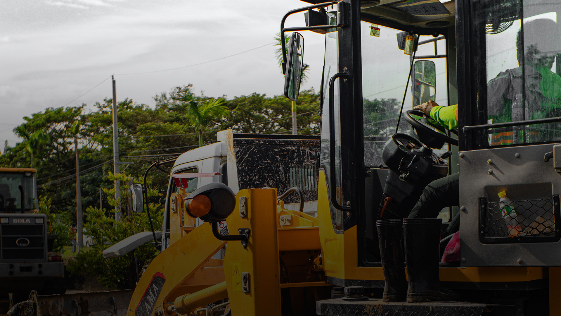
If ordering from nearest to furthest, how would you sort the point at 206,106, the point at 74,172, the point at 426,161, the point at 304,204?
the point at 426,161
the point at 304,204
the point at 206,106
the point at 74,172

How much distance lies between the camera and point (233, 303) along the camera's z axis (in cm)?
362

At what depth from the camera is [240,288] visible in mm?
3557

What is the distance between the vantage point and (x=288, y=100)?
30.1m

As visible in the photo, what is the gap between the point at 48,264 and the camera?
10.6m

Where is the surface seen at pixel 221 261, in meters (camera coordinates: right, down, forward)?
(-0.56, 0.99, 5.11)

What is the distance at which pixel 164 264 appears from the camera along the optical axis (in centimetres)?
434

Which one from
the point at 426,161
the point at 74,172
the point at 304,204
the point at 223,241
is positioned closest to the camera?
the point at 426,161

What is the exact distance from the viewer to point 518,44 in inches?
102

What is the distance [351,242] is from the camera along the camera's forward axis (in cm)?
316

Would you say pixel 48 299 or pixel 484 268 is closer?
pixel 484 268

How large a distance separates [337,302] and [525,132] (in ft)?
4.22

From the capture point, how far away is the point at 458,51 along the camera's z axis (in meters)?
2.73

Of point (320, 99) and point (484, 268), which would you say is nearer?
point (484, 268)

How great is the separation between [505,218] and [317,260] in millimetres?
1666

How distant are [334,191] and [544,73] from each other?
129cm

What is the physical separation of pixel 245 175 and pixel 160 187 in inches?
918

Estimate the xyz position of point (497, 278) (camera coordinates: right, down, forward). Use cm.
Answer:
(104, 58, 257)

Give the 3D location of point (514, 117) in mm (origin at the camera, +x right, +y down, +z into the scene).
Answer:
(1123, -196, 2568)

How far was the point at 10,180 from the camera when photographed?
11.7 metres

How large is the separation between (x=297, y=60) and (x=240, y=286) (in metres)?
1.52

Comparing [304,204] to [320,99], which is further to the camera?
[304,204]

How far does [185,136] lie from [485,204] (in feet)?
98.8
